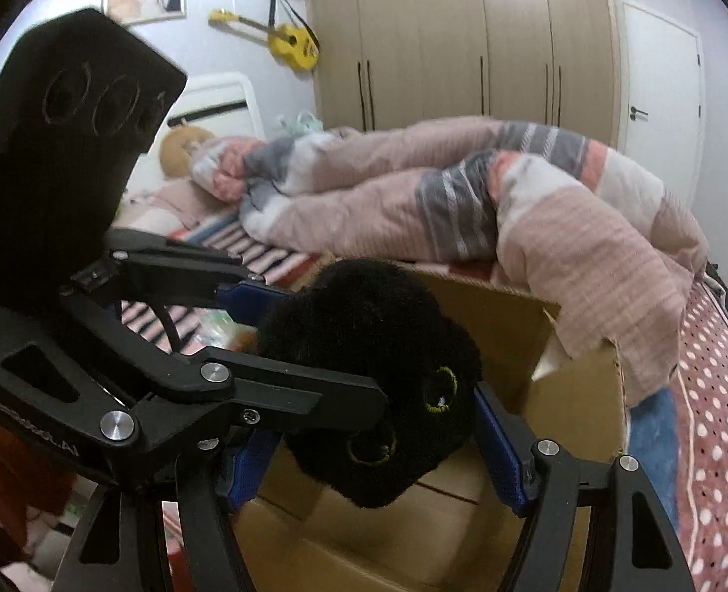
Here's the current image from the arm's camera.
1. Give me the range from the camera to point [629, 253]. [cm]
About 22.8 cm
2. Estimate the distance between the camera and point [252, 178]. [cm]
About 82.5 cm
3. what depth is point [389, 124] at
[cm]
About 193.4 cm
4. What's the camera's distance to point [597, 221]? [cm]
About 26.2 cm
5. how far apart point [519, 305] and point [252, 178]
[cm]
About 86.7 cm
6. Which is at less depth: point [359, 148] or point [174, 127]?
Point [359, 148]
